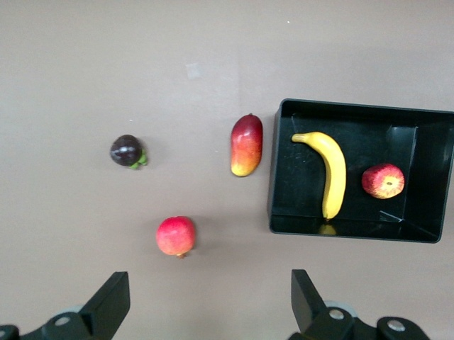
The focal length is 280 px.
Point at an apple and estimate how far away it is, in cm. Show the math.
Pixel: (384, 180)
Opposite edges: (383, 163), (383, 198)
Apparent span = 198 - 163 = 35 px
Physical span: about 7.0 cm
Distance from the camera = focal length * physical span / apparent span = 280 * 7.0 / 35 = 56.0 cm
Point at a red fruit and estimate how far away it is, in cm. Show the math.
Pixel: (175, 234)
Opposite edges: (170, 254), (181, 216)
Apparent span = sqrt((181 - 170)^2 + (254 - 216)^2) = 40 px
Physical span: about 7.6 cm
Distance from the camera = focal length * physical span / apparent span = 280 * 7.6 / 40 = 53.2 cm
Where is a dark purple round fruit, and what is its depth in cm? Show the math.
Pixel: (126, 148)
Opposite edges: (115, 162), (137, 140)
Apparent span = sqrt((137 - 115)^2 + (162 - 140)^2) = 31 px
Physical span: about 5.9 cm
Distance from the camera = focal length * physical span / apparent span = 280 * 5.9 / 31 = 53.3 cm
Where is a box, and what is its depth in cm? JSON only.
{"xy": [410, 138], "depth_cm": 57.9}
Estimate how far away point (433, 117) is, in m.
0.50
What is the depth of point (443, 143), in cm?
51.0
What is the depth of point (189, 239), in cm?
54.3
